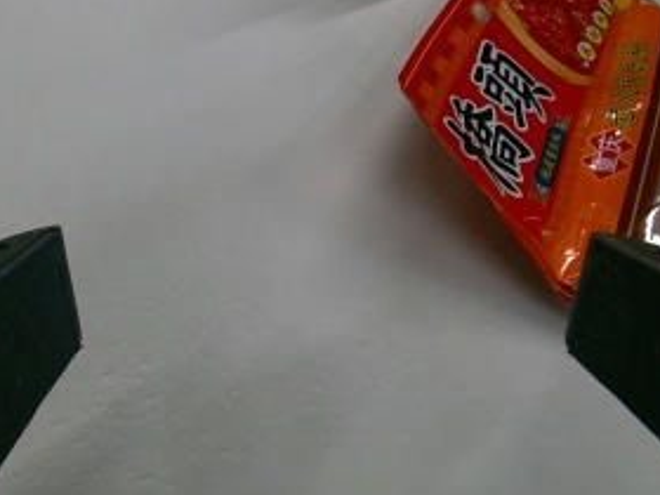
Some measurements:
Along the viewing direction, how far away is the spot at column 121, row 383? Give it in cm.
Approximately 12.2 centimetres.

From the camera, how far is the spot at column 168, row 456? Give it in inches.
Approximately 4.5 inches.

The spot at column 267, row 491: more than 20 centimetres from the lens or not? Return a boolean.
False

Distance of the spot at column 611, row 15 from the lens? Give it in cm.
Approximately 22.8 centimetres.

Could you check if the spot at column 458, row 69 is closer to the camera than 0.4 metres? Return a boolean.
True

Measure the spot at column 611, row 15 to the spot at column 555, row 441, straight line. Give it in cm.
Approximately 18.5 centimetres.

